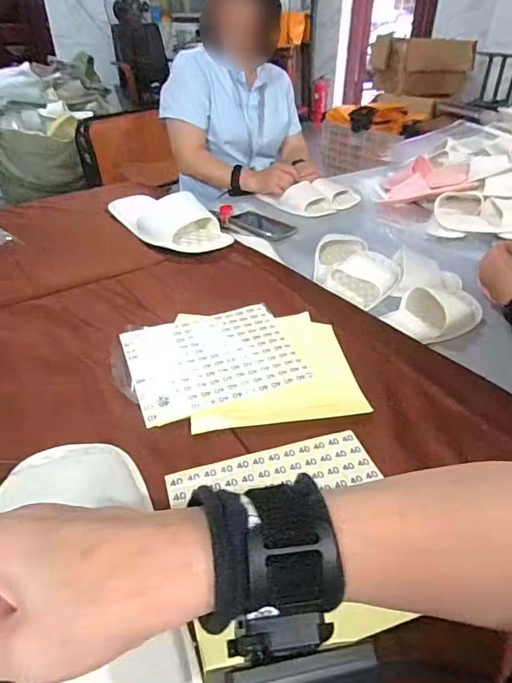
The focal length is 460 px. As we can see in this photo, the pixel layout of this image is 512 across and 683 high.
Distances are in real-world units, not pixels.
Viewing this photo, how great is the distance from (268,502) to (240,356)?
31.4 cm

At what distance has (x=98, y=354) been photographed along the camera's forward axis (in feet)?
1.628

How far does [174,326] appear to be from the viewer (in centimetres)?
54.6

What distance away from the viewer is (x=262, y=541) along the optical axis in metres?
0.179

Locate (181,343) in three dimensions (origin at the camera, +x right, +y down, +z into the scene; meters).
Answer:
(-0.085, 0.002, 0.519)

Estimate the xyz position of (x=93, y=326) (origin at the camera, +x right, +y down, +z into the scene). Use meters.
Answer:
(-0.190, -0.017, 0.536)

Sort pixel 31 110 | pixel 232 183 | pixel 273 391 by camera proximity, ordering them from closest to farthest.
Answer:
pixel 273 391 → pixel 232 183 → pixel 31 110

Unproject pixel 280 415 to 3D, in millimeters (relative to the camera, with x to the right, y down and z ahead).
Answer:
(23, 69, 432)

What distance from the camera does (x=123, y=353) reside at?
0.503 m

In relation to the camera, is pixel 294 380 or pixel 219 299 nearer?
pixel 294 380

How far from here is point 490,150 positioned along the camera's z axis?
122.4 centimetres

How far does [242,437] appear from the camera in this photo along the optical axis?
410mm

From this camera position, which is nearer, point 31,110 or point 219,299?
point 219,299

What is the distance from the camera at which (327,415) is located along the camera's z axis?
0.430 m

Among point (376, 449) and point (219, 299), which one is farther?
point (219, 299)

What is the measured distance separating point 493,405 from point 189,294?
14.91 inches

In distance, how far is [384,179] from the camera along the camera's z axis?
131.1 centimetres

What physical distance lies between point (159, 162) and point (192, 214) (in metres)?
1.110

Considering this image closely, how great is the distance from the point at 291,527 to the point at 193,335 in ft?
1.207

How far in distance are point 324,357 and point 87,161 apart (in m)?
1.370

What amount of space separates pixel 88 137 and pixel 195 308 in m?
1.225

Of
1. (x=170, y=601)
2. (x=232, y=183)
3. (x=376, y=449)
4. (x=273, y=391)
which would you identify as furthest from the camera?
(x=232, y=183)

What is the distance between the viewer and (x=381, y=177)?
132.4 cm
